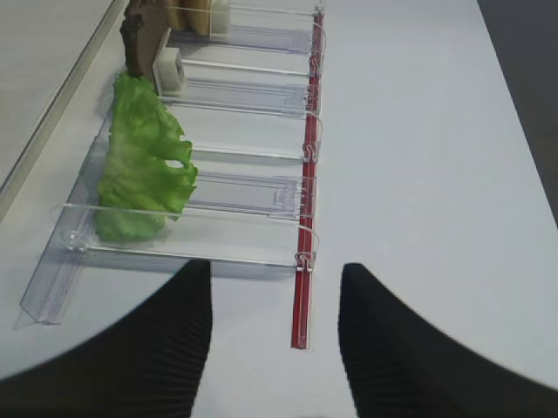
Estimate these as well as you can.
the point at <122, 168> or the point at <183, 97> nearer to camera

point at <122, 168>

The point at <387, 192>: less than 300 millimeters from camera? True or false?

false

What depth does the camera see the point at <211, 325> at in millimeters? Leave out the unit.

119

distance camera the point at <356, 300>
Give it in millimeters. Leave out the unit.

100

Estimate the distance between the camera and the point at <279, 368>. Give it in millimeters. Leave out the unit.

270

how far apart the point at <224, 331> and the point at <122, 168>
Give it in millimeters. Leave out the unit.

129

